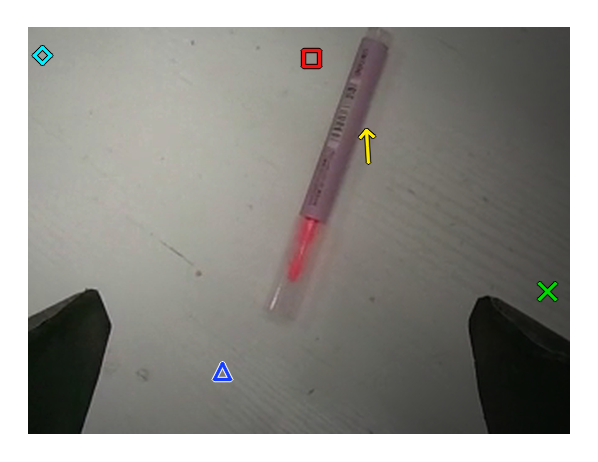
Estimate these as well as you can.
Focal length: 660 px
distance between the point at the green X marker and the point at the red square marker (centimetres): 13.3
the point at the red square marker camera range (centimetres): 27.5
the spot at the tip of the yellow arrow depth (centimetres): 26.6
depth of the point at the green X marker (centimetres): 24.4
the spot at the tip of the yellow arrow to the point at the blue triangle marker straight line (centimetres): 11.4
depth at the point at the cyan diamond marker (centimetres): 30.3
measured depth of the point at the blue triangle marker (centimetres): 26.8
